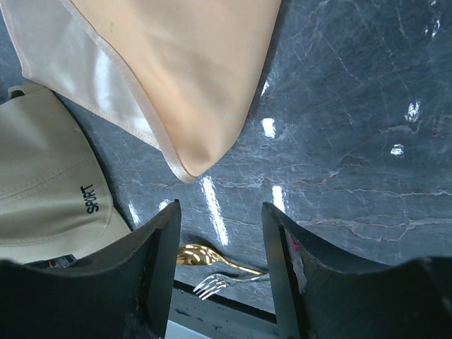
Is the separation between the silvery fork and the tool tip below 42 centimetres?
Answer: yes
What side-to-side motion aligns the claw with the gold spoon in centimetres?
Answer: left by 2.8
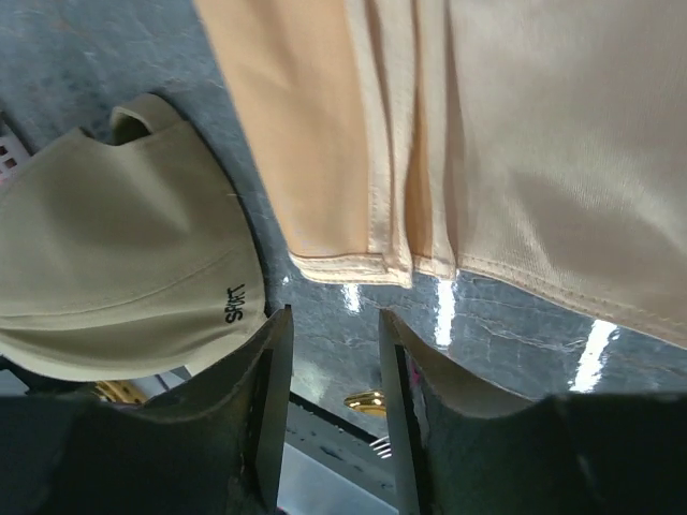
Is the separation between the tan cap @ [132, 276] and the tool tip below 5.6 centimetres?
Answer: no
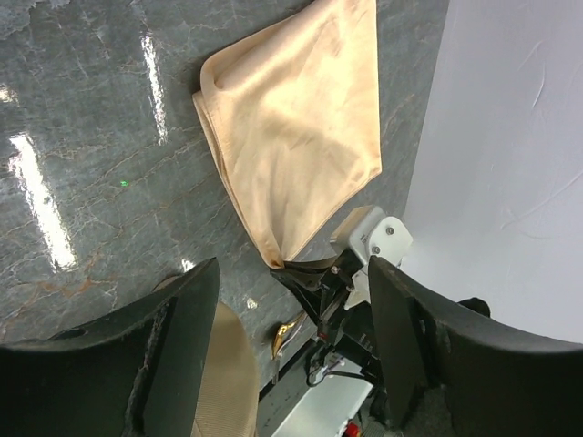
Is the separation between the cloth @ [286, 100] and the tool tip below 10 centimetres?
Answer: no
